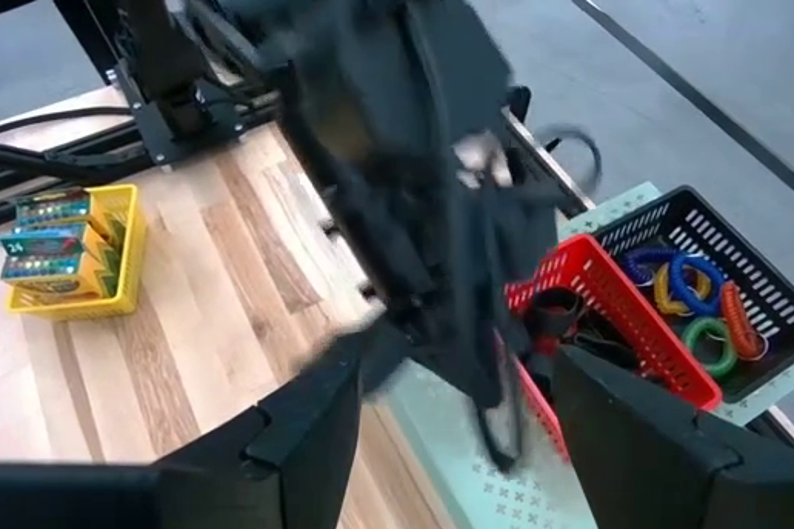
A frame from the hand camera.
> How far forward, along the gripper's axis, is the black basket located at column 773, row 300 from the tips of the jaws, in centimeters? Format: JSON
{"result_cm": 26.1}
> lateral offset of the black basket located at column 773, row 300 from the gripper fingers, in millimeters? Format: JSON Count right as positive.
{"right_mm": 271}
